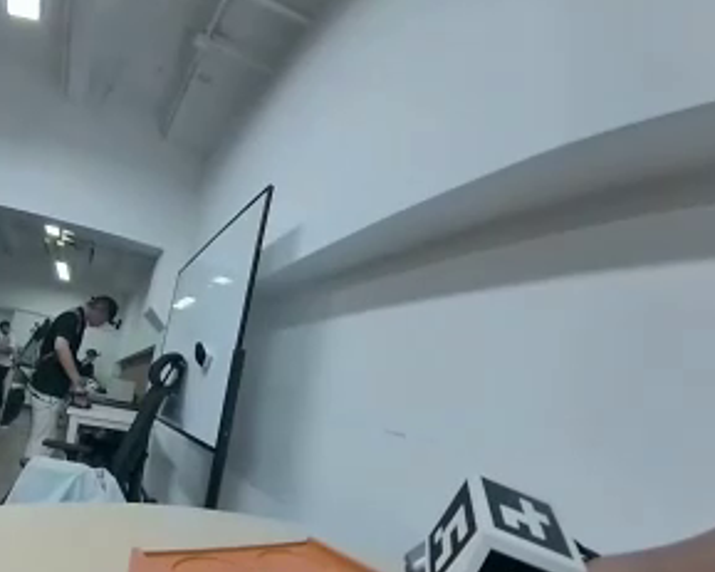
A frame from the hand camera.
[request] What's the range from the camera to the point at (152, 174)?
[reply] roughly 2.99m
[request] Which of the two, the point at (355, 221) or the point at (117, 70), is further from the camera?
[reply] the point at (117, 70)
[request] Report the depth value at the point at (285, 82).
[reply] roughly 2.09m
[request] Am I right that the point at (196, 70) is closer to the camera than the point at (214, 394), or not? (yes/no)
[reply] no
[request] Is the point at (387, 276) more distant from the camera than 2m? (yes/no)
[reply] no
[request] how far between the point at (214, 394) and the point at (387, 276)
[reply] roughly 0.66m
